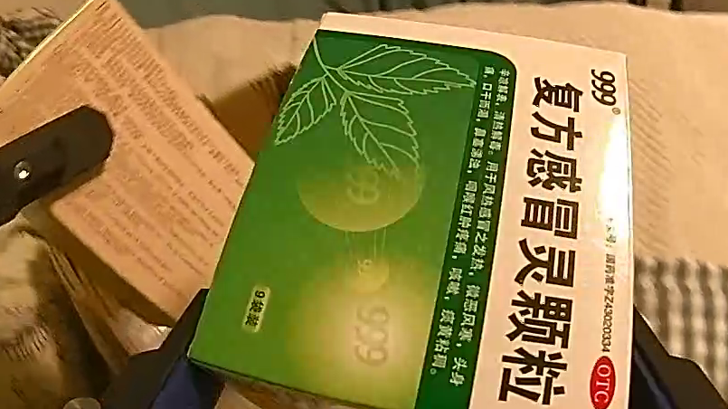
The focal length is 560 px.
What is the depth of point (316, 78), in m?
0.117
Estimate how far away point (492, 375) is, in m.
0.083
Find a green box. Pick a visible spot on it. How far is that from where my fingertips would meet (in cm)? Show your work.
Where the fingertips would meet: at (420, 305), depth ≈ 12.9 cm
Green box: at (436, 232), depth ≈ 9.7 cm
Ahead = object depth − fingertip depth = 9.7 − 12.9 = -3.2 cm
Right of the fingertips ≈ 0.3 cm
Down from the fingertips ≈ -2.2 cm
Distance = √(ahead² + right² + down²) = √((-3.2)² + 0.3² + (-2.2)²) = 3.9 cm
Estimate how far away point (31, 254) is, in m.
0.354
